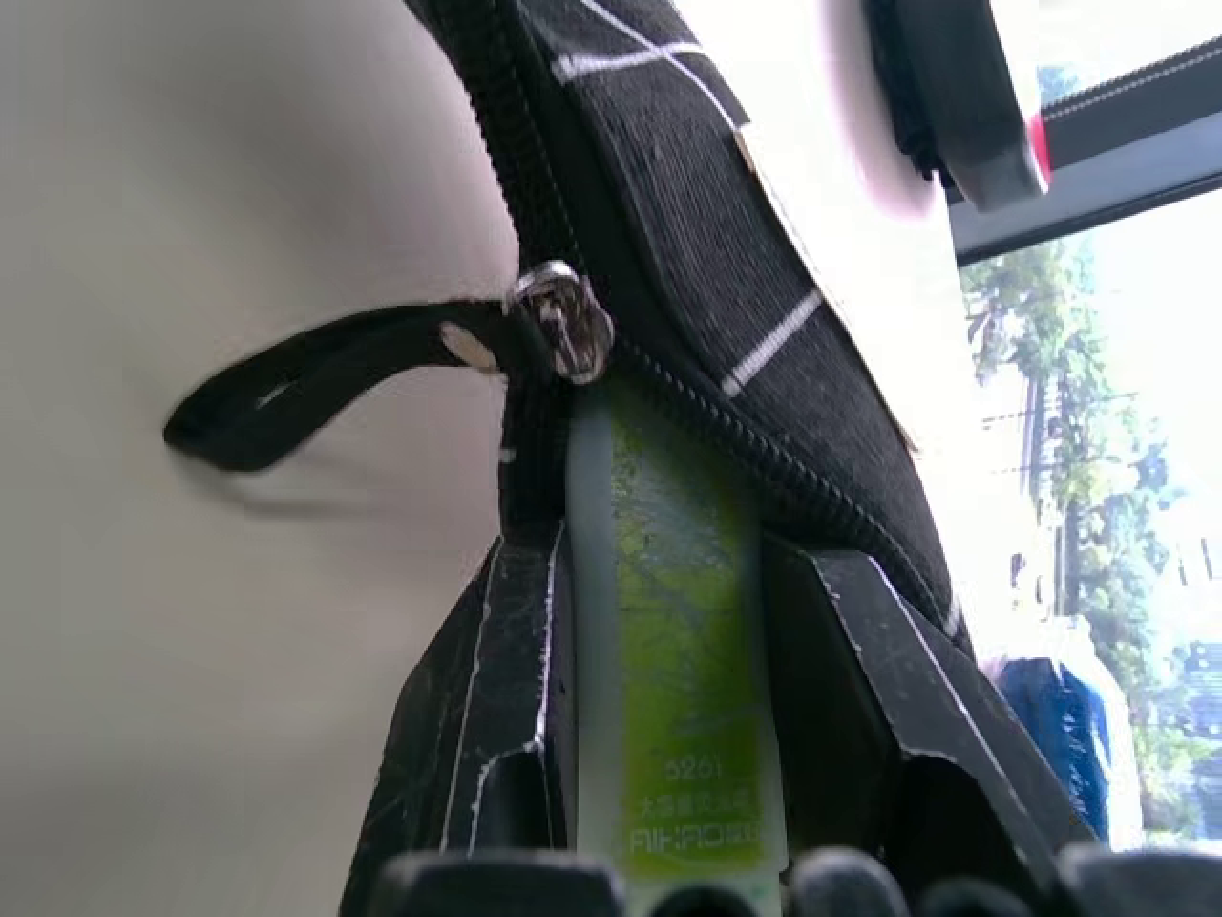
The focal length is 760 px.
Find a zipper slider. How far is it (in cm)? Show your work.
Position in the image: (569, 329)
Endpoints: (526, 271), (604, 370)
Size in the image = √((604 − 526)² + (370 − 271)²) = 126 px
True size ≈ 1.4 cm
Distance from the camera = focal length × true size ÷ size in the image = 760 × 1.4 ÷ 126 = 8.4 cm
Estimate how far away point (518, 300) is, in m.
0.085
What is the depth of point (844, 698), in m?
0.064
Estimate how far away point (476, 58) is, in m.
0.087
